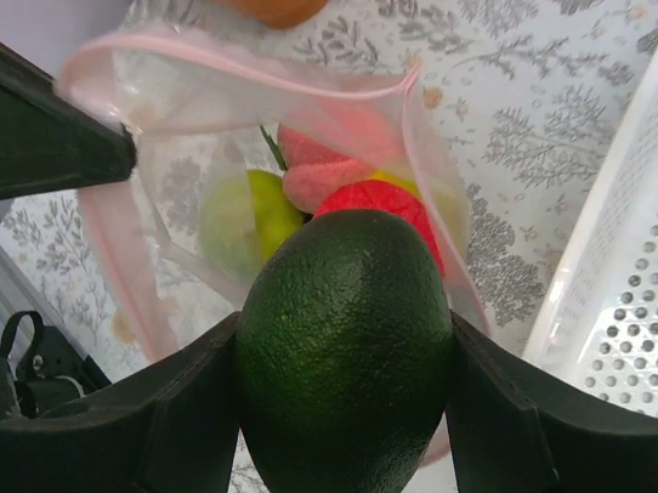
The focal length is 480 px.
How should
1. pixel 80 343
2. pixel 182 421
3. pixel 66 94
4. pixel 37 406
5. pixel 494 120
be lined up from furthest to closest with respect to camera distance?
1. pixel 80 343
2. pixel 37 406
3. pixel 494 120
4. pixel 66 94
5. pixel 182 421

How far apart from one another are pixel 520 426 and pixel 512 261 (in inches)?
10.92

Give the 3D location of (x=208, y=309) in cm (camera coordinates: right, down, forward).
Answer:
(-11.1, 5.8, 44.2)

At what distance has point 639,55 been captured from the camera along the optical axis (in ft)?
1.075

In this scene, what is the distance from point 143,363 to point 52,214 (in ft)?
0.755

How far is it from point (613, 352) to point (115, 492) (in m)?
0.312

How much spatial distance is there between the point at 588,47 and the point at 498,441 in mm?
352

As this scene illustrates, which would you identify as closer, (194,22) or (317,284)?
(317,284)

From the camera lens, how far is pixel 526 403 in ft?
0.254

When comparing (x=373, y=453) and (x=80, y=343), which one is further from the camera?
(x=80, y=343)

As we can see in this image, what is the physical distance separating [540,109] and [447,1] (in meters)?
0.130

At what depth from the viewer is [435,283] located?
0.115 meters

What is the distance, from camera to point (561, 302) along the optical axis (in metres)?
0.241

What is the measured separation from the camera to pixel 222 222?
0.294 m

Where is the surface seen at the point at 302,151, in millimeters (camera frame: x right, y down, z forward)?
(-14, -53, 269)

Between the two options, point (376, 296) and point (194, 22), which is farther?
point (194, 22)

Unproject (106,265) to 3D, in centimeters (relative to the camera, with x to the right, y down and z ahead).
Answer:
(-7.0, 0.6, 15.2)

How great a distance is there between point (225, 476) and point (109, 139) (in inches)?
3.72

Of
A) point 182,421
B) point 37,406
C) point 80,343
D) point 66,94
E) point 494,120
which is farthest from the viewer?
point 80,343

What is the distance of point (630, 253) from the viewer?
0.299 metres

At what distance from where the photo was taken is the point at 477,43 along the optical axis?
1.252 feet

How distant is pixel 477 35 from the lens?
1.257 feet

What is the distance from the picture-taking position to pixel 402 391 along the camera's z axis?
0.340 ft
